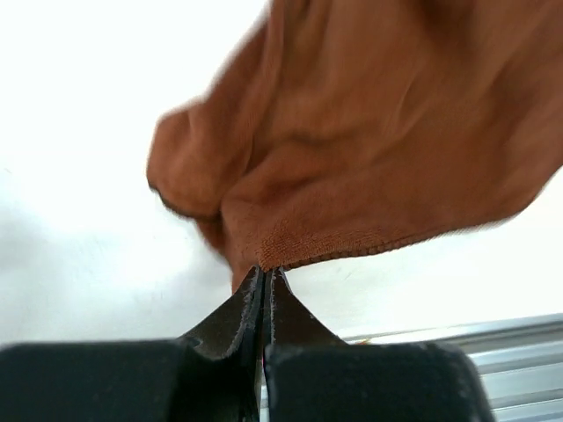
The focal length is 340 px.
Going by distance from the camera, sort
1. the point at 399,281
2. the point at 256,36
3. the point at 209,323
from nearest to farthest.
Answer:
the point at 209,323 → the point at 256,36 → the point at 399,281

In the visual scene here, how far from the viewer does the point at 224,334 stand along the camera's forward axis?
0.08 metres

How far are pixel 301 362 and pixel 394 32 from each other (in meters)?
0.20

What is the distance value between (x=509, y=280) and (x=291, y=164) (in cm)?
18.5

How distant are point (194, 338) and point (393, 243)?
17.7 cm

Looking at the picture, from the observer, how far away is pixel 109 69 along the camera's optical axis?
20.6 centimetres

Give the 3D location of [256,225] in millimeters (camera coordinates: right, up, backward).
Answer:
(-17, -7, -195)

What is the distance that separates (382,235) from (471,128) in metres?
0.09

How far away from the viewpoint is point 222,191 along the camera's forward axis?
0.674ft

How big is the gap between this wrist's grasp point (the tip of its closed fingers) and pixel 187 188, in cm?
8.2

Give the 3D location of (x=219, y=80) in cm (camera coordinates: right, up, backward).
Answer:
(-4.0, 7.8, -20.0)

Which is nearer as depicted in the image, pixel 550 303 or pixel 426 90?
pixel 426 90

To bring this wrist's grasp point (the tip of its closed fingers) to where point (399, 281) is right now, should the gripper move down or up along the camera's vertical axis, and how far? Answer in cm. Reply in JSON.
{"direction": "down", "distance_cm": 2.3}

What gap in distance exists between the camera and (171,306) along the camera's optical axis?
22.7 cm

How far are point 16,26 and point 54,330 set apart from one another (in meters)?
0.19

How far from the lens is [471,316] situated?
0.25 metres

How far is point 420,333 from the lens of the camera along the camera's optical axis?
24.8cm

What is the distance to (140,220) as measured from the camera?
218 millimetres

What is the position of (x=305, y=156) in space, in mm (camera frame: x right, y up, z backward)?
(11, 35, -207)

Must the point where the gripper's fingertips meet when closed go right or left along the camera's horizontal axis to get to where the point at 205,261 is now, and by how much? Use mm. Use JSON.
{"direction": "left", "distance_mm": 46}

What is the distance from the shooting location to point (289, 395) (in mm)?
31

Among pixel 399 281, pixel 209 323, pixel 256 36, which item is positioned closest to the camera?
pixel 209 323

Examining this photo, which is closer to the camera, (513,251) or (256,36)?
(256,36)

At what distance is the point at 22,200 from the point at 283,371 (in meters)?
0.24

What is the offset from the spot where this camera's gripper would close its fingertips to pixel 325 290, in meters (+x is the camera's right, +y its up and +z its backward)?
(0.034, -0.028, -0.088)

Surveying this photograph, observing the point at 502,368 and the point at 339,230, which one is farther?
the point at 502,368

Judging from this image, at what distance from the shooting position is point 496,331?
0.25 meters
